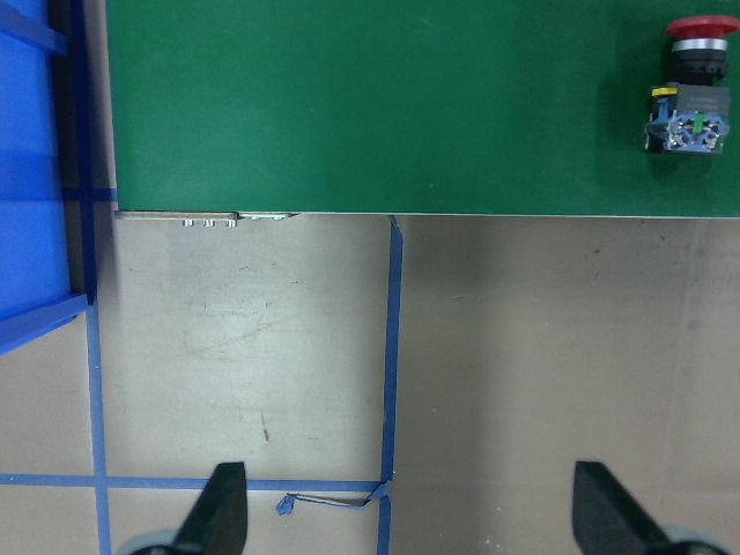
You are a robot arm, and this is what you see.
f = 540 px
**Question:** How far across, left or right, is the red-capped button from the jaws? Tell me briefly.
**Answer:** 18.3 cm right to line up with the red-capped button.

**Question:** Forward distance along the gripper's pointing direction, fingertips to the red-capped button? Tell me briefly.
**Answer:** The red-capped button: 18.3 cm.

